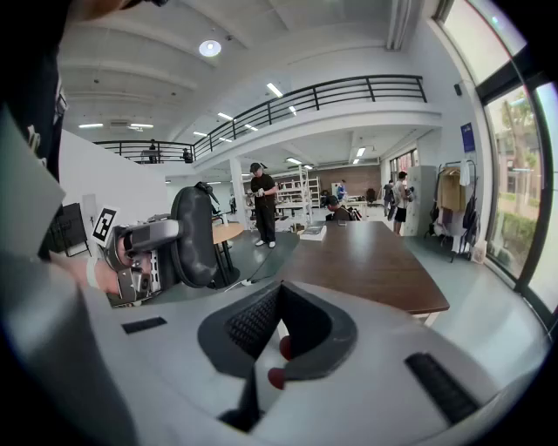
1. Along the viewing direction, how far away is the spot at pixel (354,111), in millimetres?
2004 millimetres
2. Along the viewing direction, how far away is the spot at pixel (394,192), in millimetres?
2553 millimetres
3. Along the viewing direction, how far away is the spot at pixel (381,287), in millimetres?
463 millimetres
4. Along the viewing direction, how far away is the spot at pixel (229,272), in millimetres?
2035 millimetres
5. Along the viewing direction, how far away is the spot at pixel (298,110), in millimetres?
2715 millimetres
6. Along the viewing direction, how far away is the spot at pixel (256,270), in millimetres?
2050 millimetres
